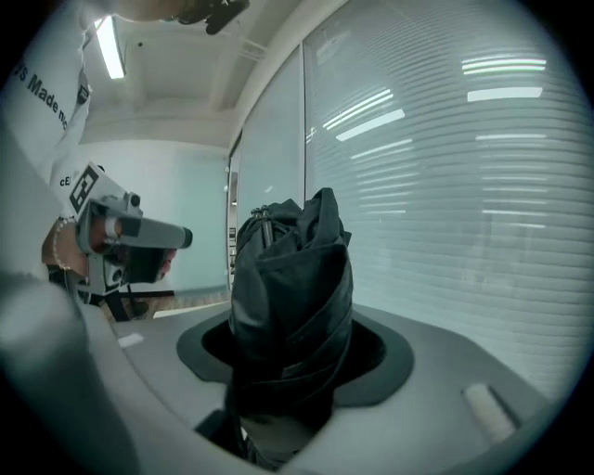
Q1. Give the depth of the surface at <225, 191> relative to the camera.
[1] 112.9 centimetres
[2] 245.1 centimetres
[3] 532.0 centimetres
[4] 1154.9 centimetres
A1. 2

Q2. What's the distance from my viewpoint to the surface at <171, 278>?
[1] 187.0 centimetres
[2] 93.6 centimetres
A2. 1

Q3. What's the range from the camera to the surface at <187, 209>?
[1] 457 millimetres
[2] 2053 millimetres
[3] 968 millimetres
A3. 2

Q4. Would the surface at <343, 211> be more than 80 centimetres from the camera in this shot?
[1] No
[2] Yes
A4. 1

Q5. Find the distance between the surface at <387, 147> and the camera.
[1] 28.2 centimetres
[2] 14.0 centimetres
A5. 1

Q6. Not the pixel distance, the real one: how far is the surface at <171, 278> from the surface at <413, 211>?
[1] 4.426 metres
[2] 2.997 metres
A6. 2

